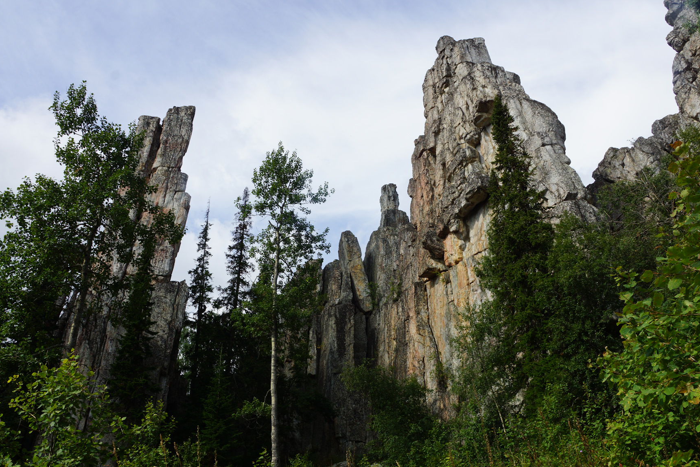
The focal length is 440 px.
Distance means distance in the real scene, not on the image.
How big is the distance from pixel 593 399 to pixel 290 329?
11905 millimetres

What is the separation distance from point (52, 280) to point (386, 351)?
2815 centimetres

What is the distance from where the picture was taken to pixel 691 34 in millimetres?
32923

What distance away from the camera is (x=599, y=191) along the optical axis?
3206cm

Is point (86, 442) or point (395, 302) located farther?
point (395, 302)

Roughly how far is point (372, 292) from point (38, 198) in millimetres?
31874

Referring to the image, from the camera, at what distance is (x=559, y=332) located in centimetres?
1659

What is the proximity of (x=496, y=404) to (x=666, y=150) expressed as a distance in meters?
30.3

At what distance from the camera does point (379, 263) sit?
146 feet

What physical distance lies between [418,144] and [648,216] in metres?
21.8

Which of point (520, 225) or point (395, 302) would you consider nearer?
point (520, 225)

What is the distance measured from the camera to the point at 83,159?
50.3 ft

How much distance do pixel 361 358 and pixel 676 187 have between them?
26324mm

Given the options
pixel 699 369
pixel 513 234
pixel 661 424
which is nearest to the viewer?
pixel 699 369

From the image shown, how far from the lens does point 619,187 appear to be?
89.0 feet

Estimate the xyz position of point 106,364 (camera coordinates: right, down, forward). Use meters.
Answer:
(-12.93, 6.96, 23.60)

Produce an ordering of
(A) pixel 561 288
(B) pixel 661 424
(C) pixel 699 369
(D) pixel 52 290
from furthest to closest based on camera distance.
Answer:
(A) pixel 561 288
(D) pixel 52 290
(B) pixel 661 424
(C) pixel 699 369

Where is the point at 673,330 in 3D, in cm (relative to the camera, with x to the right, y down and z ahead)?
(224, 67, 296)

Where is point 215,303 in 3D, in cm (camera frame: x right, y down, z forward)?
(-980, 513, 3229)

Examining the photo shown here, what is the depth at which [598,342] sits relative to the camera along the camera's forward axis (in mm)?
15555

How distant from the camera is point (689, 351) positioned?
2978 millimetres

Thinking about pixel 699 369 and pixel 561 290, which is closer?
pixel 699 369

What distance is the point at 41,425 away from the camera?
18.4 feet
